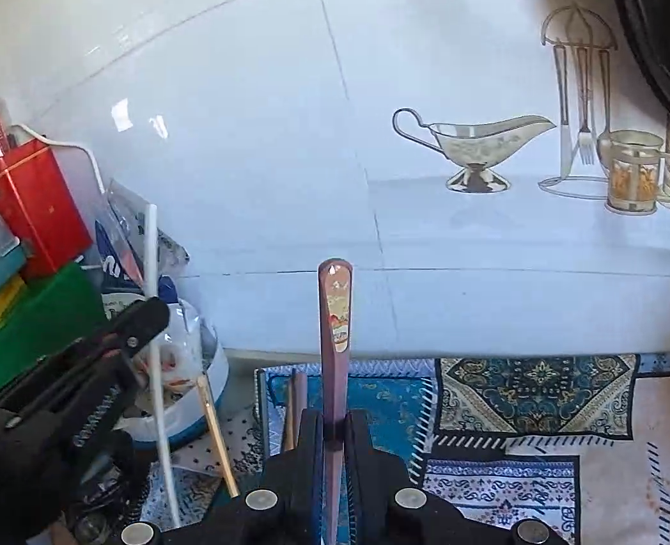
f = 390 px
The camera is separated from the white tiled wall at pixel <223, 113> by 36 cm.
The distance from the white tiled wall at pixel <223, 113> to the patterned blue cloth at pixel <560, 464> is 50 cm.
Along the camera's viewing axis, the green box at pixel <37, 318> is 41 cm out.
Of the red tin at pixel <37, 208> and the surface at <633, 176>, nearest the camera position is the surface at <633, 176>.
